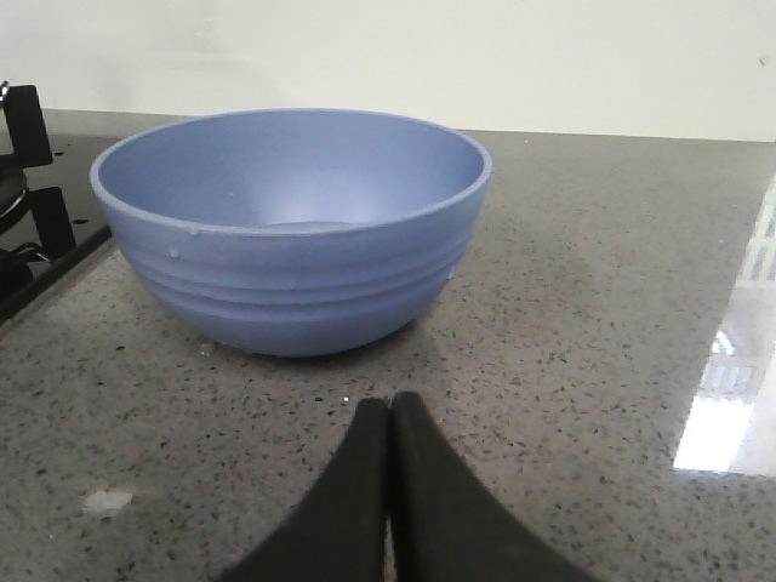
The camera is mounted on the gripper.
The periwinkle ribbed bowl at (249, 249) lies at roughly 17.1 cm from the camera.
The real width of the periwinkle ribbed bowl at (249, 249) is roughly 12.2 cm.
